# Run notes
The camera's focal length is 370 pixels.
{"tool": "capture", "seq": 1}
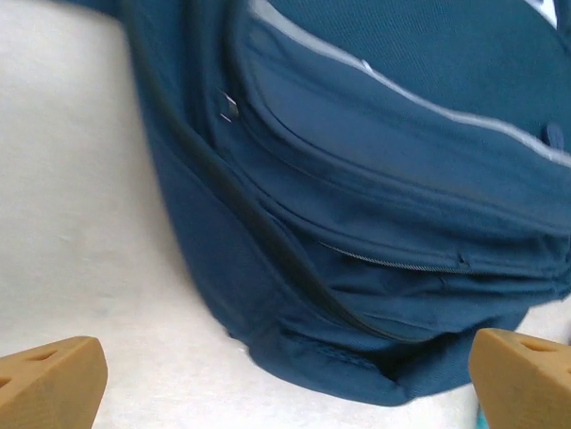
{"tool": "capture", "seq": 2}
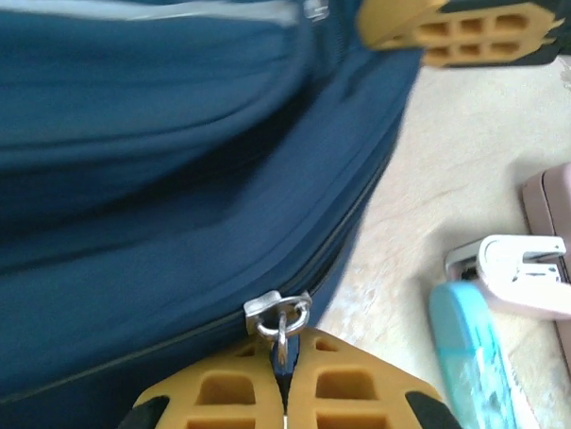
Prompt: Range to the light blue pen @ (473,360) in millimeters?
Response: The depth is 166 mm.

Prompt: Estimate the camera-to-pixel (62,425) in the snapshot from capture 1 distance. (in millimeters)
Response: Looks like 78 mm.

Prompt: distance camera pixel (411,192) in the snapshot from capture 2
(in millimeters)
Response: Depth: 217 mm.

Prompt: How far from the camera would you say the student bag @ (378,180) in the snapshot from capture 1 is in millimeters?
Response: Roughly 163 mm.

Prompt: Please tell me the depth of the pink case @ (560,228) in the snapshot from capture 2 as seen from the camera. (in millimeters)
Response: Somewhere near 211 mm.

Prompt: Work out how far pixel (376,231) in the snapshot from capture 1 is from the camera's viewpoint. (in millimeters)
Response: Estimated at 169 mm.

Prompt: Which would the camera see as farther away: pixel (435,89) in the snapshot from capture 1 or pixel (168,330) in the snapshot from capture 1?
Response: Pixel (435,89) in the snapshot from capture 1, I'd say.

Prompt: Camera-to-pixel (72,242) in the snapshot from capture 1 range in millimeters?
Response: 152 mm from the camera.

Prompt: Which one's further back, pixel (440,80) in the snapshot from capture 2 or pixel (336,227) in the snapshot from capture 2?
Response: That's pixel (440,80) in the snapshot from capture 2.

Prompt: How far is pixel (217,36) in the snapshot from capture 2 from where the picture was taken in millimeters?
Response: Roughly 112 mm.

